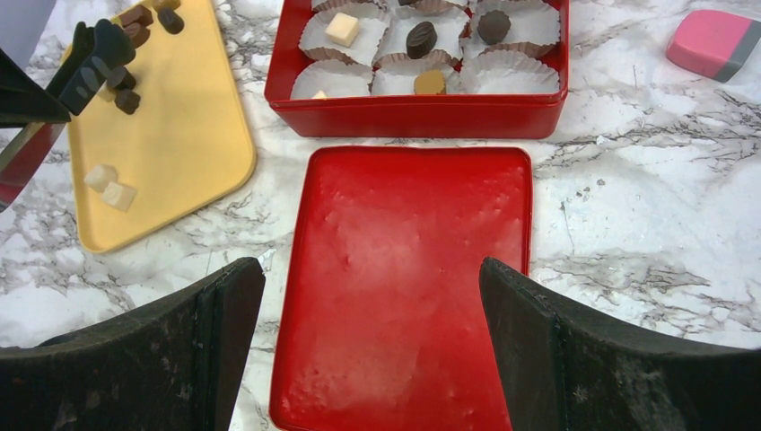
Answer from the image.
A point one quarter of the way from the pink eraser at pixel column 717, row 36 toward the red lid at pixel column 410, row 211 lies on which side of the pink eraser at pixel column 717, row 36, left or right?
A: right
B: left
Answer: B
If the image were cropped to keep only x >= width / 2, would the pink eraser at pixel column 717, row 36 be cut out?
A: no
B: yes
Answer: A
